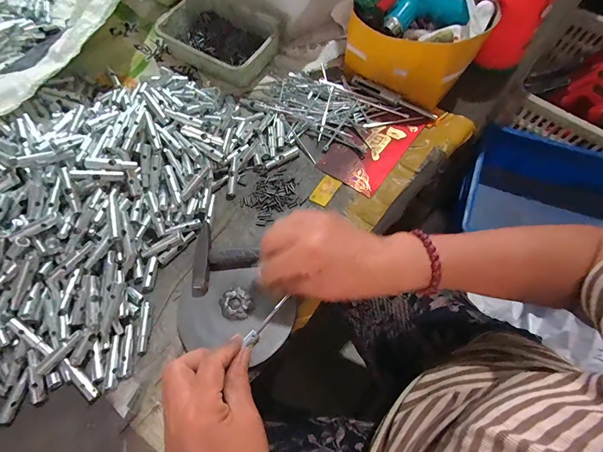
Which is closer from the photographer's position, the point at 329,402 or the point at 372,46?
the point at 372,46

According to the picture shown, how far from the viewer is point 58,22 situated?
1.871 ft

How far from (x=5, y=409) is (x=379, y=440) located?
40.2cm

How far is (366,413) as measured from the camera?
2.155 feet

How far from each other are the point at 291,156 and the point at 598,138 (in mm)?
893

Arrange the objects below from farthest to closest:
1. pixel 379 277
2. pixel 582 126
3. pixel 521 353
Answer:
pixel 582 126 > pixel 521 353 > pixel 379 277

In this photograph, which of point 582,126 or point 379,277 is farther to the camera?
point 582,126

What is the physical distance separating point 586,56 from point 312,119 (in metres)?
1.368

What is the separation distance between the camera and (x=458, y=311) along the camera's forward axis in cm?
48.2

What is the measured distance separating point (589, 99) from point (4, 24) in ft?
4.943

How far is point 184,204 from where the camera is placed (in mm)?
390

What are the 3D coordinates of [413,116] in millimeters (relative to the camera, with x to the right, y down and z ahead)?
(160, -157, 453)

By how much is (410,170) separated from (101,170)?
372mm

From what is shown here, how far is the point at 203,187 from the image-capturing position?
399mm

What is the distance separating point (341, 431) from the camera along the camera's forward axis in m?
0.466

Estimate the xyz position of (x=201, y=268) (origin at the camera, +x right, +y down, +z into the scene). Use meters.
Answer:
(-0.110, 0.046, 0.346)

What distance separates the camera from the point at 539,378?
28.7 centimetres

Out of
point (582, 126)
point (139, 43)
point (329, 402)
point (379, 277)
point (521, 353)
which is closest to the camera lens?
point (379, 277)

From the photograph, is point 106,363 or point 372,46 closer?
point 106,363

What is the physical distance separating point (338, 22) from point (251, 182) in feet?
1.133

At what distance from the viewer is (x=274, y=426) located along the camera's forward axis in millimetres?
454

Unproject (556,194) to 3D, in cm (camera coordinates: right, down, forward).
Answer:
(74.0, -9.2, 91.9)

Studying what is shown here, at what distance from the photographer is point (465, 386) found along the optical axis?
0.370 metres
